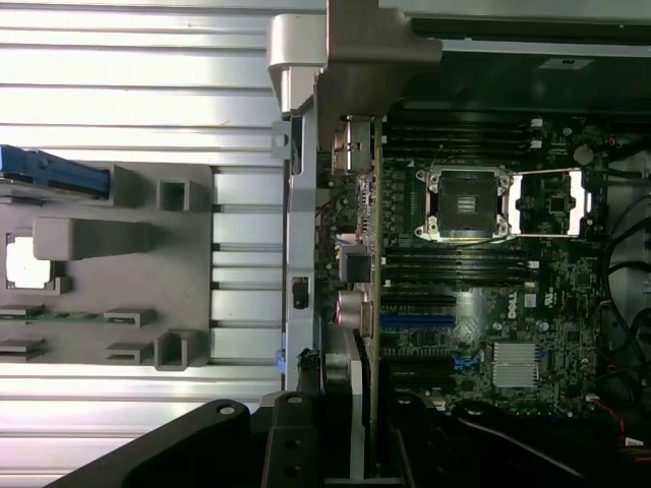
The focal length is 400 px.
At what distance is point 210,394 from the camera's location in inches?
16.46

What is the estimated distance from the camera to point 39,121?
1.332ft

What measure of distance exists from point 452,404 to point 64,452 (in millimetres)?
408

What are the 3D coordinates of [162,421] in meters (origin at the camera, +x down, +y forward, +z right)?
(0.182, 0.419, -0.171)

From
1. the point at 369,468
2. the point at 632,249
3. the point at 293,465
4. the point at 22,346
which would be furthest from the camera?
the point at 632,249

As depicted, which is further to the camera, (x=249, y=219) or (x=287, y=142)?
(x=249, y=219)

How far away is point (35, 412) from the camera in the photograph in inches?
16.41

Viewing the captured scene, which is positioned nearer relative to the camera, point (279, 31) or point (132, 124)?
point (279, 31)

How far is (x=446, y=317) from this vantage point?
39.6 centimetres

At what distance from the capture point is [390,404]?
108mm

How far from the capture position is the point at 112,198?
363mm

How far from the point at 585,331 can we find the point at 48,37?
622 mm

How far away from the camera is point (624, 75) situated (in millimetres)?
286

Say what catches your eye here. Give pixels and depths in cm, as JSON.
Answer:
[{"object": "motherboard", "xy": [549, 304], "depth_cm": 39.8}]

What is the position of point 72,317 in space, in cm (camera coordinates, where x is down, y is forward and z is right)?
(6.8, 39.0, -24.7)

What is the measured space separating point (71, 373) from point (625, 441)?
1.823 feet

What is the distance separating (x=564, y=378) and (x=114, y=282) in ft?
1.53

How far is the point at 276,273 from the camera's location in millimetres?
413
